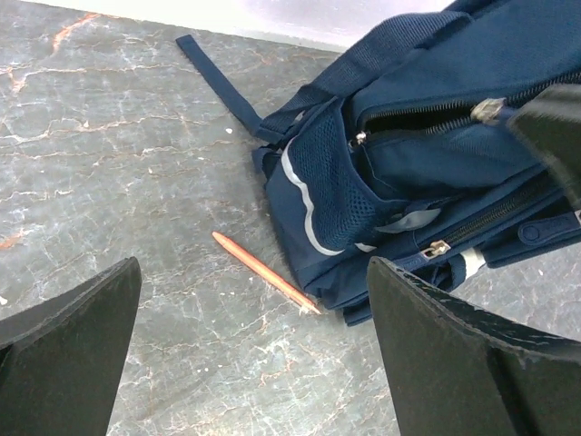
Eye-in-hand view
gap fingertips the pencil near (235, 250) = 0.265m
